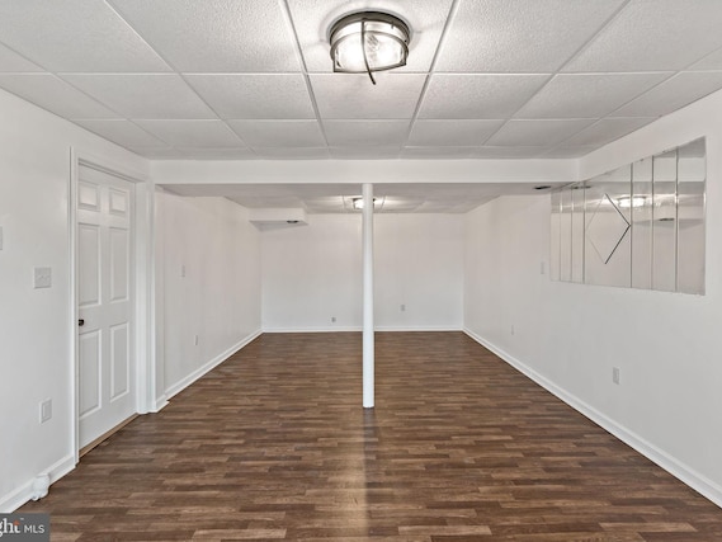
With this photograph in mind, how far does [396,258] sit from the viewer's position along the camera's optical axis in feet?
27.1

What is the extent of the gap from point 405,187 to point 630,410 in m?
2.73

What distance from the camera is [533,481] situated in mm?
2563

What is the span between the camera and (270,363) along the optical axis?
223 inches

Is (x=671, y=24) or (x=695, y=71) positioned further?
(x=695, y=71)

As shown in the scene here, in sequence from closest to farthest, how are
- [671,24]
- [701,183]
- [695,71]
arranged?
1. [671,24]
2. [695,71]
3. [701,183]

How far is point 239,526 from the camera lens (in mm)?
2174

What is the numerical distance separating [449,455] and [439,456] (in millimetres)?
81

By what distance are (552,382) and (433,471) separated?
2.25m

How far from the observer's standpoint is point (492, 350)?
20.4ft

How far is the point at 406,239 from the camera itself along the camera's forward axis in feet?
27.1

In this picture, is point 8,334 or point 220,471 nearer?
point 8,334

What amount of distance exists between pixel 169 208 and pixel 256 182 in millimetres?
1031

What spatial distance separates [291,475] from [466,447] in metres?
1.31

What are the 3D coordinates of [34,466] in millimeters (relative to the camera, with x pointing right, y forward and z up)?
(-1996, 2503, -1196)

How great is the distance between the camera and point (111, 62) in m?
2.02

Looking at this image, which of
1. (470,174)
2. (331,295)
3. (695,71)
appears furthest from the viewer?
(331,295)

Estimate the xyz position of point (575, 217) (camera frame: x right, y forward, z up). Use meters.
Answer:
(2.04, 3.79, 0.51)

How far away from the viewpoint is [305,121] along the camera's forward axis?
2837 millimetres

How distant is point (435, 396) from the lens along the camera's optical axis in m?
4.20

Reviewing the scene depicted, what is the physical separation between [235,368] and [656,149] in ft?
16.5

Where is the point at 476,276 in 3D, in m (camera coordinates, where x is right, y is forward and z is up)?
(2.09, 7.25, -0.09)

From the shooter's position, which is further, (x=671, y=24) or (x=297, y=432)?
(x=297, y=432)
